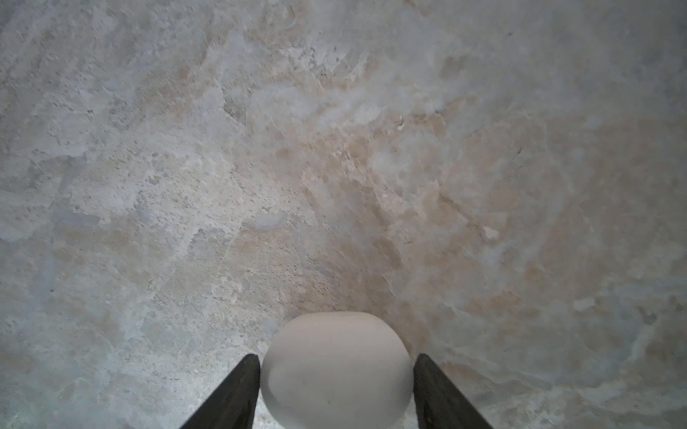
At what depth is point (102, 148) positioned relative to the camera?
12.5 centimetres

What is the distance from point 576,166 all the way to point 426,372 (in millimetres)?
123

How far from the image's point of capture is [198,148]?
124 millimetres

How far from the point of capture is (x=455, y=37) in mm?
125

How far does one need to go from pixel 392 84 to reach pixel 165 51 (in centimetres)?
12.0

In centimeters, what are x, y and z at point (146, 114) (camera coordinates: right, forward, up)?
(-9.7, 12.5, 5.5)

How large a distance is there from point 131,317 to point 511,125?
21.2 cm

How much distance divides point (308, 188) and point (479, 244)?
0.089 m

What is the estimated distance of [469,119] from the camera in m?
0.122

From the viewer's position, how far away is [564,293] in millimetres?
118

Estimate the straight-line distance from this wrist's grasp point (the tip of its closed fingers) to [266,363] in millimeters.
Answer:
26

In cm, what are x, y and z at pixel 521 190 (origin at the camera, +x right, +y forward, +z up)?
(9.5, 12.0, 1.7)

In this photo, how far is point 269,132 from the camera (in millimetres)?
124

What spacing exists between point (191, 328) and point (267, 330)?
0.124ft

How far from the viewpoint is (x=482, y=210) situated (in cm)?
12.0

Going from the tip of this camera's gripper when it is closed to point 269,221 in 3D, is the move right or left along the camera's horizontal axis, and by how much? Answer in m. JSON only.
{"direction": "left", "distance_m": 0.033}

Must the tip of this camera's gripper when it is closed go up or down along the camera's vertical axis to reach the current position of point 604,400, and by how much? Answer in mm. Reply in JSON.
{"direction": "down", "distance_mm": 27}

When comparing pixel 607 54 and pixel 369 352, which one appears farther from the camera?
pixel 607 54

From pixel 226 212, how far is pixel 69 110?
0.098 m

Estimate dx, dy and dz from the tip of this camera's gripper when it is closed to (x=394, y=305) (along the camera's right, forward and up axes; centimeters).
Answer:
(3.0, 2.3, 1.5)

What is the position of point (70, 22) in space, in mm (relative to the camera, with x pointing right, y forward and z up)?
(-140, 129, 103)

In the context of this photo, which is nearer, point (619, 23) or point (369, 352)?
point (369, 352)

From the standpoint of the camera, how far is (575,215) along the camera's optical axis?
11.9 cm

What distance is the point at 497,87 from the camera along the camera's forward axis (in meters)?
0.123
